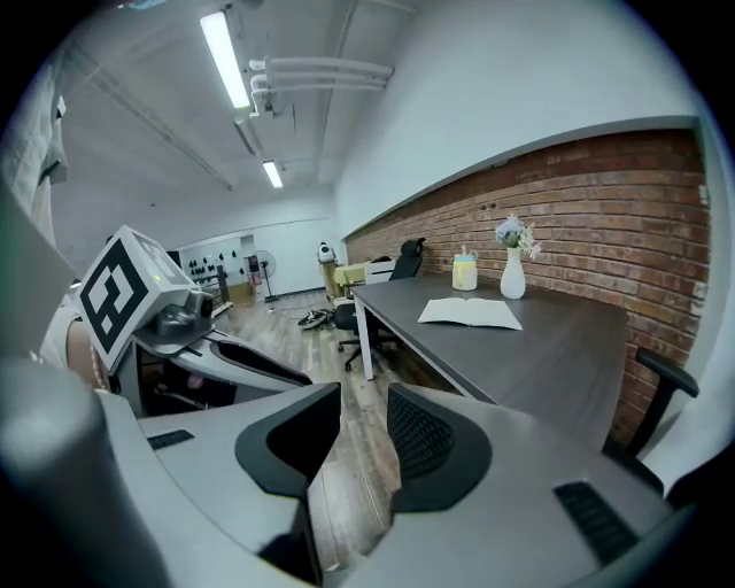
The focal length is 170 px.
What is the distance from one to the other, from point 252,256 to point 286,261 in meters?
1.021

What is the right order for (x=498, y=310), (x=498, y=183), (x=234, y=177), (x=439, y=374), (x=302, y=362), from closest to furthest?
1. (x=498, y=310)
2. (x=498, y=183)
3. (x=439, y=374)
4. (x=302, y=362)
5. (x=234, y=177)

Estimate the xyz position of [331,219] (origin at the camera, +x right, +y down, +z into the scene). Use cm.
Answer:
(-95.9, -216.0, 463.1)

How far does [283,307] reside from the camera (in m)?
3.686

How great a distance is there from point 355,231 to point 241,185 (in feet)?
11.481

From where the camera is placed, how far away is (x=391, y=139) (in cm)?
138.7

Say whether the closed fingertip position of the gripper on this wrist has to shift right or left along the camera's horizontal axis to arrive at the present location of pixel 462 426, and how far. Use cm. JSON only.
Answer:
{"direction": "right", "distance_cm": 4.5}

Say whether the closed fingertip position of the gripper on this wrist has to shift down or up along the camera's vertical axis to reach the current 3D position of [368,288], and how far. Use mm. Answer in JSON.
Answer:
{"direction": "up", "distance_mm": 97}

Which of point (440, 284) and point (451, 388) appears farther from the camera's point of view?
point (451, 388)

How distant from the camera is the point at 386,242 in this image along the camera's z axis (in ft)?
7.666

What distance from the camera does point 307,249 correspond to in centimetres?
459.0

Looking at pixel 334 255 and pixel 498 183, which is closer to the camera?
pixel 498 183

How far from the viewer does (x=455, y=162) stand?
0.850 meters

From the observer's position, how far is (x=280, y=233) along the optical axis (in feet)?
14.206

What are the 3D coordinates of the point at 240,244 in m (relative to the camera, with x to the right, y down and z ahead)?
(-3.533, -1.480, 4.201)

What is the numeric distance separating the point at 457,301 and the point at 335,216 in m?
4.789

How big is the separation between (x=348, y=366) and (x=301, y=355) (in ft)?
2.038

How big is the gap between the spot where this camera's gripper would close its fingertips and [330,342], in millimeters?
1977

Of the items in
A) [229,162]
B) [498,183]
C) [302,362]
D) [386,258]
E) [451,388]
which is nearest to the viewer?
[498,183]

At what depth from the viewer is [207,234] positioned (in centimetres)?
371.9

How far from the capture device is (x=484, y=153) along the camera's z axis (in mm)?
656

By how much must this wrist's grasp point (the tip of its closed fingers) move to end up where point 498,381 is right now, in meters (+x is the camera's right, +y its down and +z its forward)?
(0.237, 0.094, 0.130)

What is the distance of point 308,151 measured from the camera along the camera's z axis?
270.3cm

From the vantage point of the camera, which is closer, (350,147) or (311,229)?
(350,147)

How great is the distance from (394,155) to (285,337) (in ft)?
8.275

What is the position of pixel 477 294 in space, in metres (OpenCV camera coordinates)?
(0.500, -0.007, 0.696)

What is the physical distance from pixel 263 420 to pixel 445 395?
0.286ft
